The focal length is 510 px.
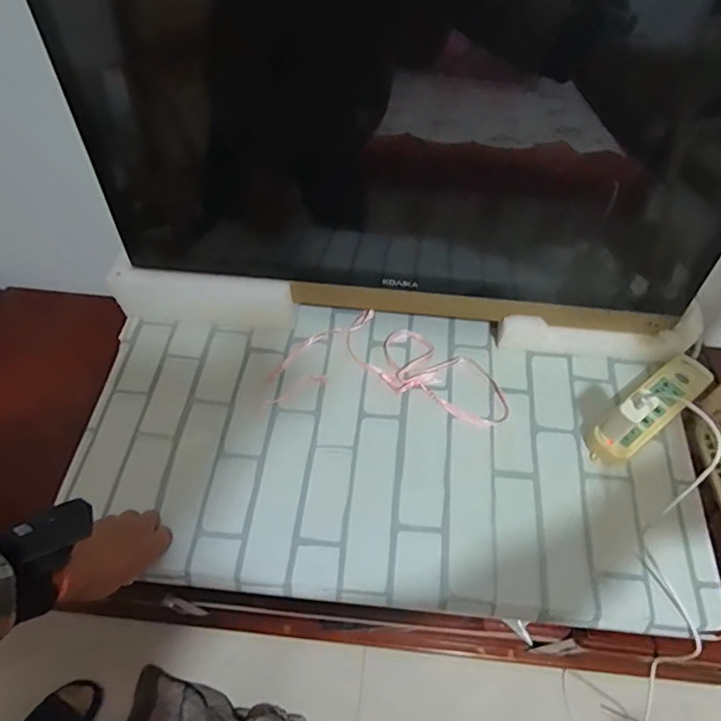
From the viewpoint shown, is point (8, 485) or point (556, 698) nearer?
point (8, 485)

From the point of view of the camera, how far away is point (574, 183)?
2.023 m

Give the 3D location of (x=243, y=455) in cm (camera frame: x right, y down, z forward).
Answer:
(-14.3, 11.8, 62.9)

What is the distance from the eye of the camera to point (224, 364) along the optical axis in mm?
701

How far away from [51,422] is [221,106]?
1062 millimetres

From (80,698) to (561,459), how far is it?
101.0 centimetres

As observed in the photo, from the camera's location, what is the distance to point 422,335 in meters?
0.715

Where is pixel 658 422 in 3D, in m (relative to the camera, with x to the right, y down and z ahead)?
(0.360, 0.076, 0.602)

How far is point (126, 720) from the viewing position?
3.130 ft

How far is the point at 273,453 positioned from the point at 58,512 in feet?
0.826

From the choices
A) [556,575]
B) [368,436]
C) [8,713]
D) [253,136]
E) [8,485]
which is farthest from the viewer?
[253,136]

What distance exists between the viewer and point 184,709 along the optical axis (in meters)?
0.949

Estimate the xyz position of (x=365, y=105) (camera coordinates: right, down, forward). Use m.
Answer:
(0.018, -0.754, 1.571)

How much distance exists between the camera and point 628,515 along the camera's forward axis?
570mm

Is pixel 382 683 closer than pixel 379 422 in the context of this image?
No

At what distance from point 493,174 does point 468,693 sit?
2023 millimetres

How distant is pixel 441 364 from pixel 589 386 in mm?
197

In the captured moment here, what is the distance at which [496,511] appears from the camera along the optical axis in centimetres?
58.4

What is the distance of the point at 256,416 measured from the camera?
2.165 ft

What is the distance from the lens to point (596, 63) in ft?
2.941

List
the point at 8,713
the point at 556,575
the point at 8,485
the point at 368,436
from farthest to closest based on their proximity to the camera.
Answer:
the point at 8,713
the point at 8,485
the point at 368,436
the point at 556,575

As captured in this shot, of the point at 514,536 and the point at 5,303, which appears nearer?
the point at 514,536

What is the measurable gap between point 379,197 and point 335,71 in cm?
77.5
